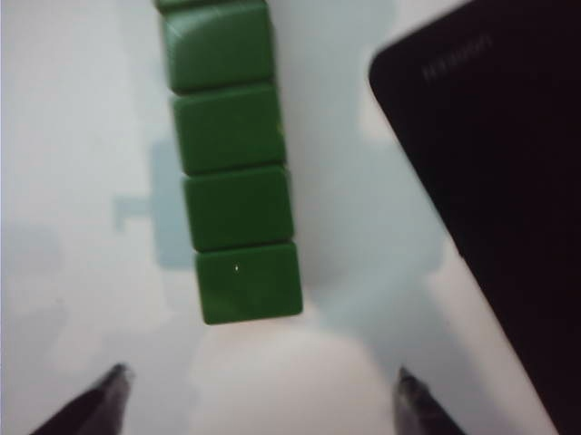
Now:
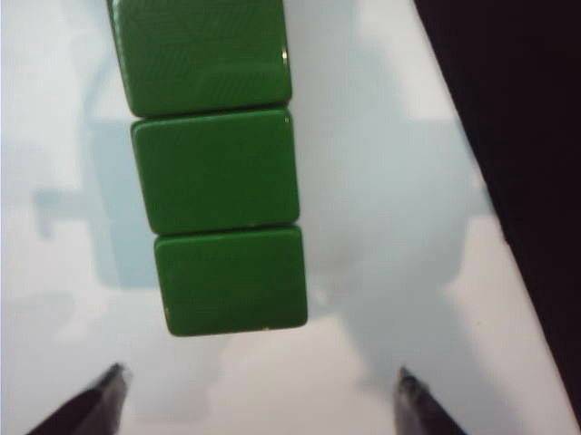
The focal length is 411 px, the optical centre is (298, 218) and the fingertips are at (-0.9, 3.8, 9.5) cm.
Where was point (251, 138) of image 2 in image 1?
[259, 184]
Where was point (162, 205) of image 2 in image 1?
[200, 230]
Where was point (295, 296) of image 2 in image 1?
[292, 292]
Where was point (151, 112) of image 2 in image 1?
[195, 170]
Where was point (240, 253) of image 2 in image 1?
[252, 262]
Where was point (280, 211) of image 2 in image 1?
[279, 232]
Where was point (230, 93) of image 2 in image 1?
[246, 156]
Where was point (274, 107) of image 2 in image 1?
[275, 164]
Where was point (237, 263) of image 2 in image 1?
[249, 269]
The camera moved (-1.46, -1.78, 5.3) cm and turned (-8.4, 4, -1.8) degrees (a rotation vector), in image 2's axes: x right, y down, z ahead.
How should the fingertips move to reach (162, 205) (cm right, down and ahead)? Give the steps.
In image 1: (200, 230)
Lens distortion: small
Without the rotation = (200, 230) rotated by (8.4, -4, 1.8) degrees = (169, 166)
Shift in y = 166 - 205 = -39 px
Pixels from centre = 166 - 218 = -52 px
Depth = (focal length * move down - pixels from centre * move ahead) / shift = (411 * (-1.78) - (-52) * 5.3) / (-39) = (-731.58 - (-275.6)) / (-39) = -455.98 / (-39) = 11.7 cm
Right of the camera = (x - centre x) * depth / focal length = (162 - 298) * 11.7 / 411 = -3.9 cm
Down from the camera = (y - centre y) * depth / focal length = (205 - 218) * 11.7 / 411 = -0.4 cm
From the fingertips = (right, down, depth) - fingertips = (-3.9, -0.4, 11.7) - (-0.9, 3.8, 9.5) = (-3.0, -4.2, 2.2) cm
Would closing now pinch that exact spot? no
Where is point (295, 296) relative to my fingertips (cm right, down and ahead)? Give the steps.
In image 1: (292, 292)
Lens distortion: small
Without the rotation = (292, 292) rotated by (8.4, -4, 1.8) degrees = (262, 230)
Shift in y = 230 - 296 = -66 px
Pixels from centre = 230 - 218 = 12 px
Depth = (focal length * move down - pixels from centre * move ahead) / shift = (411 * (-1.78) - 12 * 5.3) / (-66) = (-731.58 - 63.6) / (-66) = -795.18 / (-66) = 12.0 cm
Right of the camera = (x - centre x) * depth / focal length = (295 - 298) * 12.0 / 411 = -0.1 cm
Down from the camera = (y - centre y) * depth / focal length = (296 - 218) * 12.0 / 411 = 2.3 cm
From the fingertips = (right, down, depth) - fingertips = (-0.1, 2.3, 12.0) - (-0.9, 3.8, 9.5) = (0.8, -1.5, 2.5) cm
Would closing now pinch that exact spot? no
